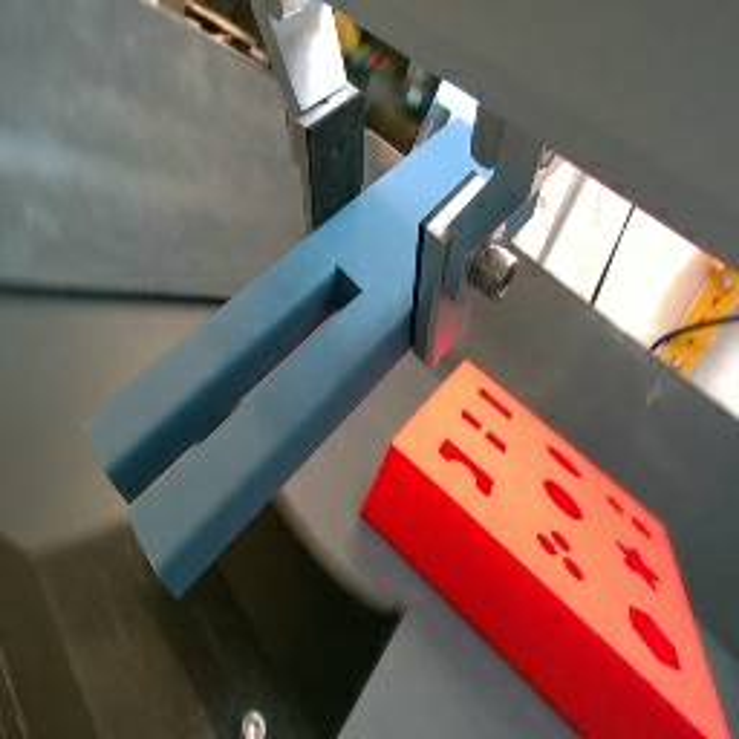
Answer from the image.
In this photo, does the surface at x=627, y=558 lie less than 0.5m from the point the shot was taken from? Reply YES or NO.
YES
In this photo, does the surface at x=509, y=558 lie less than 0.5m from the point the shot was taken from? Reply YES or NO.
YES
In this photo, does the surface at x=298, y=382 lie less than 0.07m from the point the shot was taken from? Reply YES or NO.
NO
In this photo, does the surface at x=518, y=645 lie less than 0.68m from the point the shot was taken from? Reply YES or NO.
YES
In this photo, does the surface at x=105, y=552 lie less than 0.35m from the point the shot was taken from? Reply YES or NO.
YES
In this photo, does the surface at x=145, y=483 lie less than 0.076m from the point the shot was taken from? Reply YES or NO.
NO
